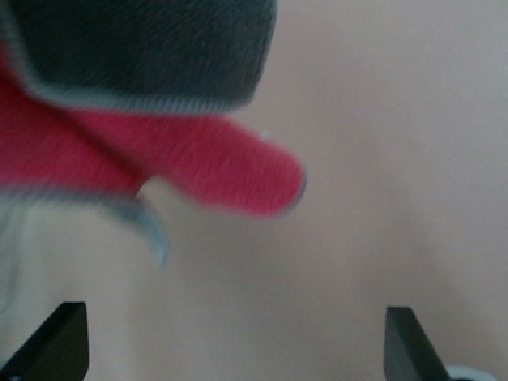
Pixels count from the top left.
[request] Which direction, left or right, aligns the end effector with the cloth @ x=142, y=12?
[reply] Left.
